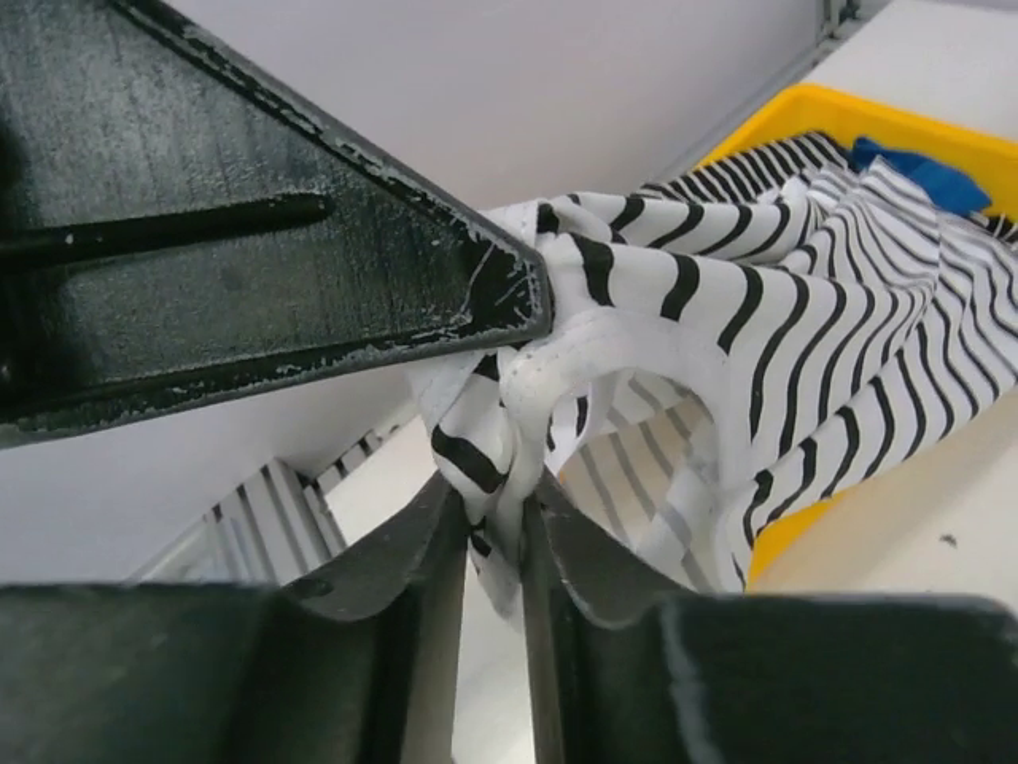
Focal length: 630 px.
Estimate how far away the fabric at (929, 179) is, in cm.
43.2
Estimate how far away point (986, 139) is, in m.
0.393
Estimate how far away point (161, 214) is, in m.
0.083
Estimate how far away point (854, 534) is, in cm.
36.1
